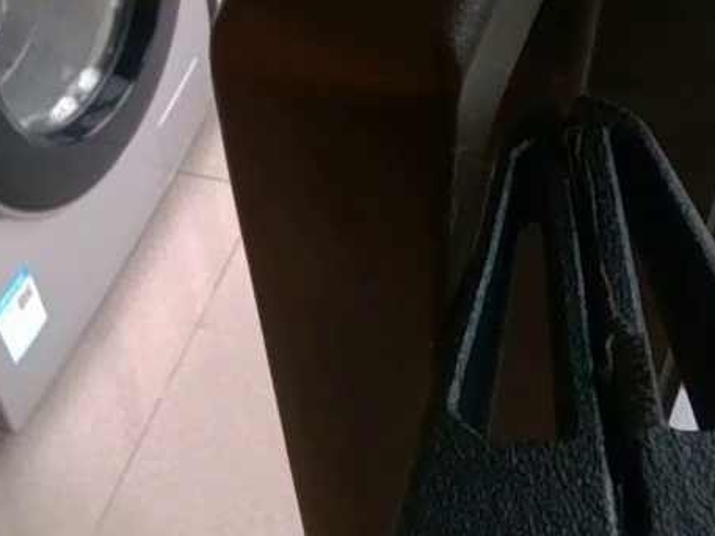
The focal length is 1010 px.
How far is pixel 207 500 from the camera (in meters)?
1.196

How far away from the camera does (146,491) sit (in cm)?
121.1

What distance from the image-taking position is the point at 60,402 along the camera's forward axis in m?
1.285

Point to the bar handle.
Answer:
[402,68]

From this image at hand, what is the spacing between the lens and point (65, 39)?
1100 mm

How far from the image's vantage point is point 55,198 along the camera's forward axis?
1.088 m

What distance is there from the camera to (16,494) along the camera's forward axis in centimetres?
122.5

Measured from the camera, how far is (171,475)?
121.7 cm

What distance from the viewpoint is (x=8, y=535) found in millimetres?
1198
